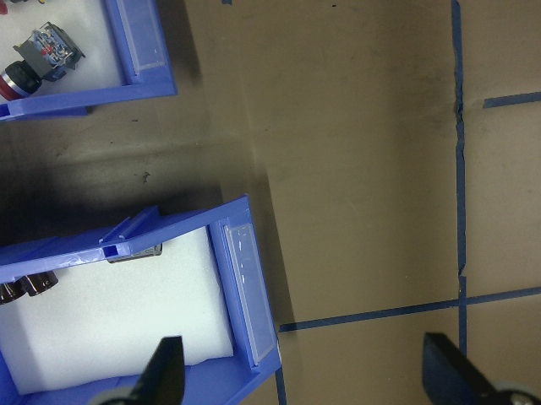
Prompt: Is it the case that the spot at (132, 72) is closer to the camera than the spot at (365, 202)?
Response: Yes.

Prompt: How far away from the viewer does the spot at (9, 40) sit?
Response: In this image, the depth of the spot at (9, 40) is roughly 370 mm.

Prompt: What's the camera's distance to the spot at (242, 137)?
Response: Looking through the camera, the spot at (242, 137) is about 431 mm away.

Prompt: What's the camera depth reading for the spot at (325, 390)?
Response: The camera is separated from the spot at (325, 390) by 506 mm.

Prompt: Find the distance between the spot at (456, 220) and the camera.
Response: The spot at (456, 220) is at a depth of 465 mm.

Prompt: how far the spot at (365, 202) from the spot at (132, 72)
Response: Measured point to point, the spot at (365, 202) and the spot at (132, 72) are 283 mm apart.

